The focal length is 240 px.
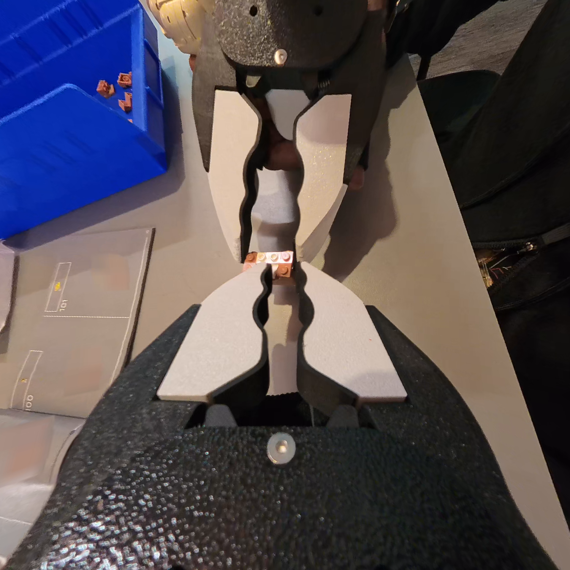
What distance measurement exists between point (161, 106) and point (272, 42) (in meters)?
0.201

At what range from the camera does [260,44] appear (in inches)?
4.51

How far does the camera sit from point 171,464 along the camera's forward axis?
0.047m

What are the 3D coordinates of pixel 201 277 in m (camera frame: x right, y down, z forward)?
(-0.077, -0.007, 0.221)

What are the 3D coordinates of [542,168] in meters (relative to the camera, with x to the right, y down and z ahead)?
(0.170, -0.077, 0.158)

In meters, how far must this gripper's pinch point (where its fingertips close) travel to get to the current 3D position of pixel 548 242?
0.169

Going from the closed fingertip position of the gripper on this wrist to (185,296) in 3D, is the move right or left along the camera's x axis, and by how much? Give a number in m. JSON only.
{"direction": "left", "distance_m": 0.090}

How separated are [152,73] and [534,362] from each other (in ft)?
1.431

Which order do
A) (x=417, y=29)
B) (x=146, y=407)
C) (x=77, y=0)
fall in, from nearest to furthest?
1. (x=146, y=407)
2. (x=417, y=29)
3. (x=77, y=0)

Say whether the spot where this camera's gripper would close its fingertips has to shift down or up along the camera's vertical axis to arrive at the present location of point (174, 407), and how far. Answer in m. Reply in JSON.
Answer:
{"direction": "down", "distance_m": 0.042}

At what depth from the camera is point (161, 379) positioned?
66 millimetres

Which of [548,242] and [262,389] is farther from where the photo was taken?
[548,242]

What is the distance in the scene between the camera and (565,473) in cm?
17.7

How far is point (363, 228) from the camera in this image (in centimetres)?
19.3

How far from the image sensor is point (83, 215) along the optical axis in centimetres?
28.3

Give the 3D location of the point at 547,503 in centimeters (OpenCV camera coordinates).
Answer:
(14.0, 11.6, 12.7)

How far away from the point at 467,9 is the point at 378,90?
0.196 m

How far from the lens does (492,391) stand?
14.6 centimetres

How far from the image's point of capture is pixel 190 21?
0.768 ft

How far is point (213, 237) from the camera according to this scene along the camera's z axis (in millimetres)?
229

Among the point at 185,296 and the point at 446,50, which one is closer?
the point at 185,296

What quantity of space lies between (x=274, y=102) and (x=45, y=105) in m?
0.173

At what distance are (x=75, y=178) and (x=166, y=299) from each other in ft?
0.529

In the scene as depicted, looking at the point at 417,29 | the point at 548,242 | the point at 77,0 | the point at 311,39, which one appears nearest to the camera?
the point at 311,39

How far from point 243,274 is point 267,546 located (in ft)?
0.296

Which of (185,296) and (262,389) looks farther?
(185,296)

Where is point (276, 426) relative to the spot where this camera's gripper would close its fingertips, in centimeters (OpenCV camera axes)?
(-0.6, 11.2, 2.8)
